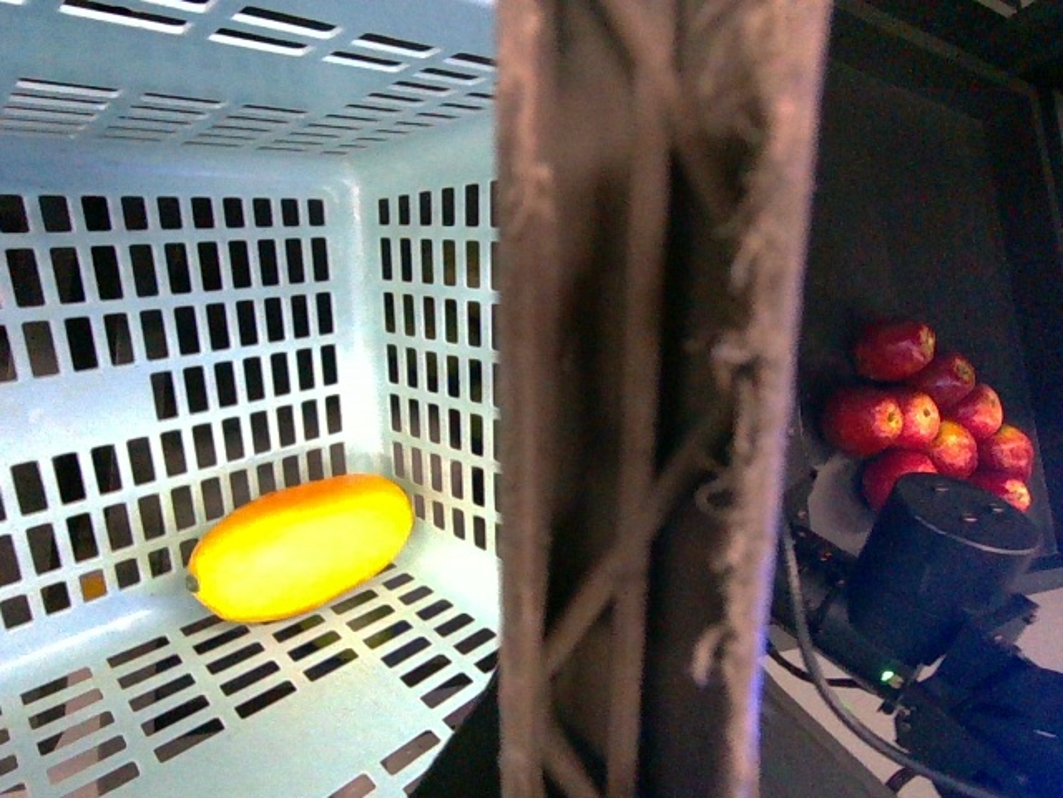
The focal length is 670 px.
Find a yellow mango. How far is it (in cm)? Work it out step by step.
Position in the image: (301, 546)
Edges: (191, 590), (411, 505)
Span in pixels = √((411 - 191)² + (590 - 505)²) = 236 px
Actual span ≈ 11.0 cm
Depth = focal length · actual span / span in pixels = 670 · 11.0 / 236 = 31.2 cm
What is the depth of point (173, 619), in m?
0.343
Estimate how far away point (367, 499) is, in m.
0.338
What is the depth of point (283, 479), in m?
0.349
